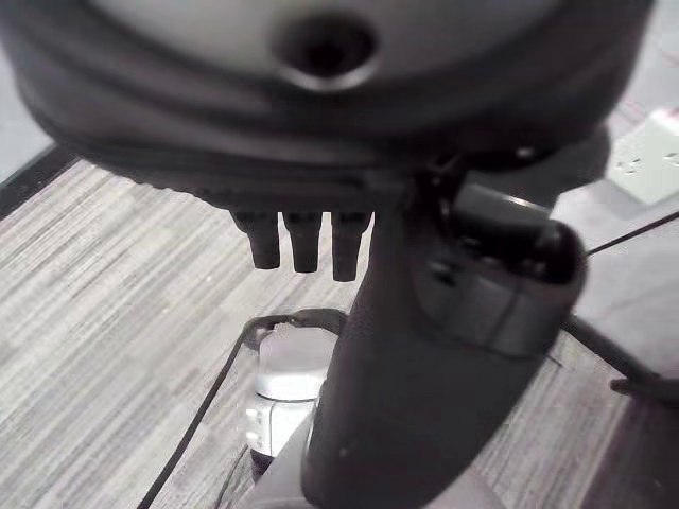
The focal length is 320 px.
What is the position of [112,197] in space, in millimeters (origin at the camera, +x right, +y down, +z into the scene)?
(-505, -154, 704)

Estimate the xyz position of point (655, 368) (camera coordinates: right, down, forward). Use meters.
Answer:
(0.612, 0.198, 0.615)

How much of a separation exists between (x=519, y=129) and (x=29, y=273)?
903mm

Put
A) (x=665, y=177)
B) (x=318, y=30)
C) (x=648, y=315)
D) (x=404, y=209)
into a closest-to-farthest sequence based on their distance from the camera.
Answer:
(x=318, y=30) < (x=404, y=209) < (x=665, y=177) < (x=648, y=315)

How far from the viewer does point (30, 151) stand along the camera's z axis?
0.69 m

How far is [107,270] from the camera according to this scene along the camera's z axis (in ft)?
2.16

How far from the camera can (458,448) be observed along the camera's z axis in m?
0.07

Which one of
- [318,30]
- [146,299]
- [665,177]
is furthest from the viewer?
[146,299]

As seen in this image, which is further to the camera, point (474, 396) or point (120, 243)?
point (120, 243)

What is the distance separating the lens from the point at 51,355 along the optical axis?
607mm

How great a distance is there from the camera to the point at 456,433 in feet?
0.23

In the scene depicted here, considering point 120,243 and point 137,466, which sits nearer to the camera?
point 137,466

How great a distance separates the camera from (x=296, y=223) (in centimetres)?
11.8

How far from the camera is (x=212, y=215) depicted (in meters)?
0.70

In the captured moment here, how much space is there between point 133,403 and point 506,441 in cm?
71.0

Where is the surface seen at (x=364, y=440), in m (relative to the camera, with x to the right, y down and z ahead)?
(0.006, 0.044, 0.081)

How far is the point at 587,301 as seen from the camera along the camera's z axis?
0.59 metres

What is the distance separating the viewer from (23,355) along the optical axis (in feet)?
1.98

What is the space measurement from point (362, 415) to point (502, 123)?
68mm

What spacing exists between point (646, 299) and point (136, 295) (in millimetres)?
905

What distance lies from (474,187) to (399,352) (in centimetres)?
3.5

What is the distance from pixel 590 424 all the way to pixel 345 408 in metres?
0.79

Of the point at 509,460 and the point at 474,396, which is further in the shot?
the point at 509,460
